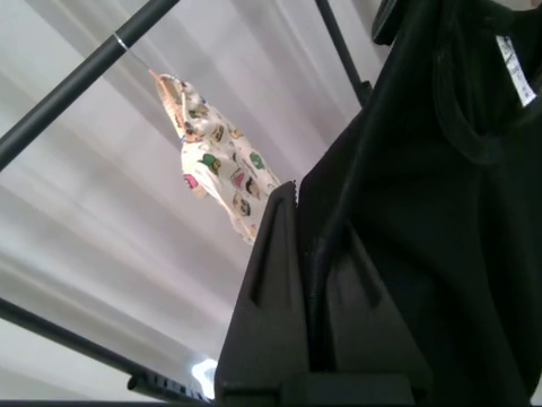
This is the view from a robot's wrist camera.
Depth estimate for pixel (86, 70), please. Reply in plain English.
Approximately 48.3 centimeters.
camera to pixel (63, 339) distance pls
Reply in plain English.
It's about 49.7 centimeters away.
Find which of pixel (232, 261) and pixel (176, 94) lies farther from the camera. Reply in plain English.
That's pixel (232, 261).
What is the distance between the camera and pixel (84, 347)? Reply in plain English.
It's roughly 52.5 centimeters from the lens.
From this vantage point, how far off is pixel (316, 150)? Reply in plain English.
Roughly 129.6 centimeters.
